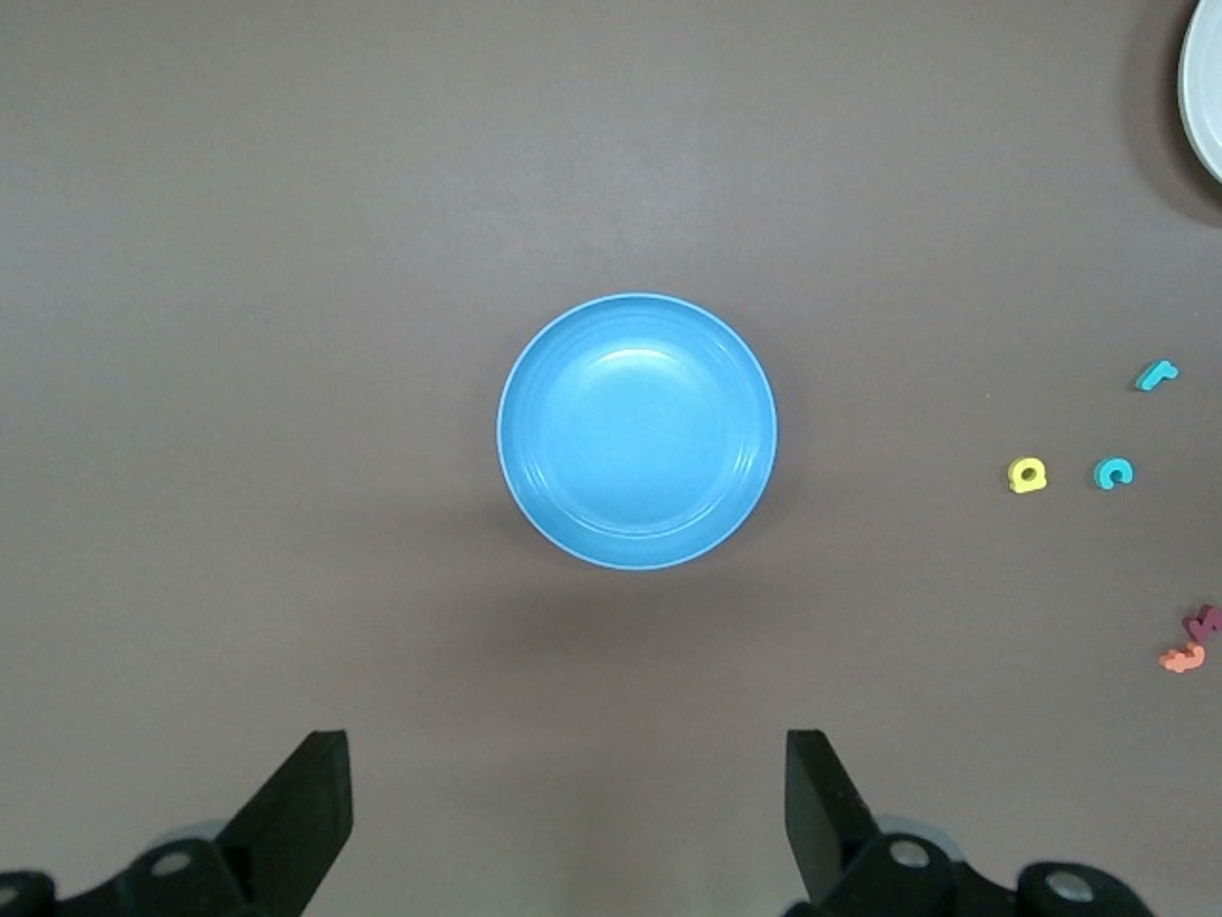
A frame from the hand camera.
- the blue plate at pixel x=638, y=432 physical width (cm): 19.7
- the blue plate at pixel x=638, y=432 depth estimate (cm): 54.1
